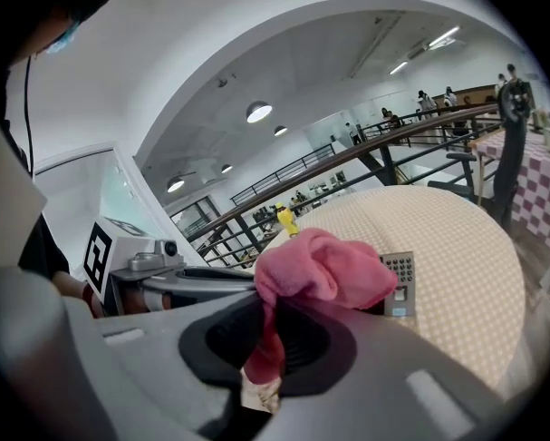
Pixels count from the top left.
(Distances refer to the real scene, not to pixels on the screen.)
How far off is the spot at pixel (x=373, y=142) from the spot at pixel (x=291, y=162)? about 609.0 centimeters
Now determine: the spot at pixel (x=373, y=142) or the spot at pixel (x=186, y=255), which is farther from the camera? the spot at pixel (x=186, y=255)
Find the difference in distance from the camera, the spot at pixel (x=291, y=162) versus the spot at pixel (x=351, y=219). about 585.5 centimeters
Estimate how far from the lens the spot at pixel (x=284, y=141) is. about 603.2 centimeters
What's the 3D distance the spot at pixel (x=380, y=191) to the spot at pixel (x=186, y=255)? about 190.2 centimeters
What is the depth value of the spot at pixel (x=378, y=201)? about 59.4 centimeters
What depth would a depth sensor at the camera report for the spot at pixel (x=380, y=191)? about 66.2 centimeters
